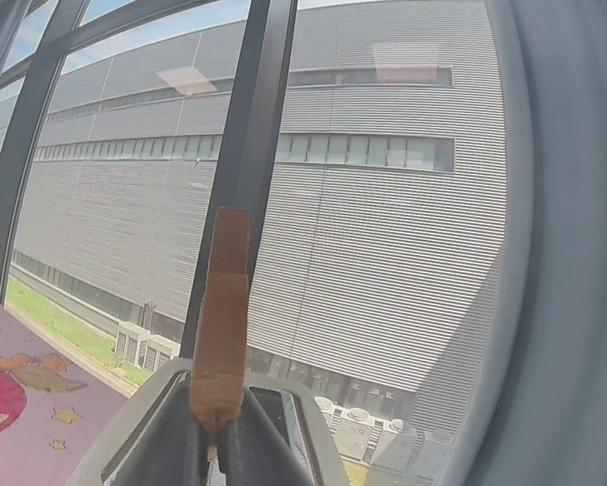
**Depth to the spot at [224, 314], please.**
86 millimeters

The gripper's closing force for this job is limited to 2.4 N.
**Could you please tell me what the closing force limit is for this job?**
2.4 N

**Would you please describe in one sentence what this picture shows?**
A gripper holding or ending in a flat orange-brown strip is seen in front of large dark-framed windows, with a grey ribbed building and a strip of grass outside and a pink patterned surface at the lower left.

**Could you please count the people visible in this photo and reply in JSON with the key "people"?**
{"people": 0}

